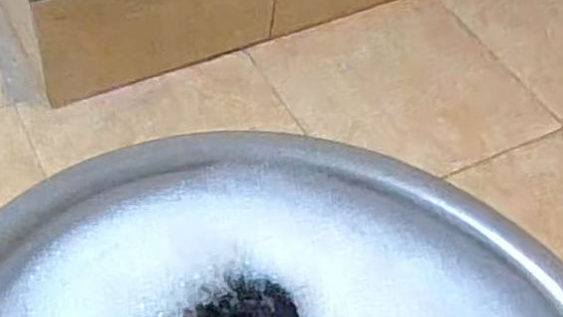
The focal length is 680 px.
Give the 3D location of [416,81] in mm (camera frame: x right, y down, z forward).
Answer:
(170, -97, 903)

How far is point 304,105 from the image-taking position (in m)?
0.859

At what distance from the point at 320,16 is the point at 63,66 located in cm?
36.4

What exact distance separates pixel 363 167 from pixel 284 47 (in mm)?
364

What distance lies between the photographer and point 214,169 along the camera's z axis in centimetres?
58.1

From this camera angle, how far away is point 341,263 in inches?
22.03

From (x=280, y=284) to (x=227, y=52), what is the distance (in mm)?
432

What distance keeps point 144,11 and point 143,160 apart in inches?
10.15

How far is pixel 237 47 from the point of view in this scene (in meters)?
0.897

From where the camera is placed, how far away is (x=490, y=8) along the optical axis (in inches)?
40.61

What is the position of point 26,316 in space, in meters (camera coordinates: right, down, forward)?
(-0.195, 0.121, 0.494)

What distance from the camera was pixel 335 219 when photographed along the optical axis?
22.66 inches

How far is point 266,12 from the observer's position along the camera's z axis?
0.883 metres

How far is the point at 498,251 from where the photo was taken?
567mm

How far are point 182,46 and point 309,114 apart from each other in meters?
0.178

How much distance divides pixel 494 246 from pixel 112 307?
0.310 metres

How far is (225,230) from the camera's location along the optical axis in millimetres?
561

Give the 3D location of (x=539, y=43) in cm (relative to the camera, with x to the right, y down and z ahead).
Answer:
(34.8, -15.6, 98.4)
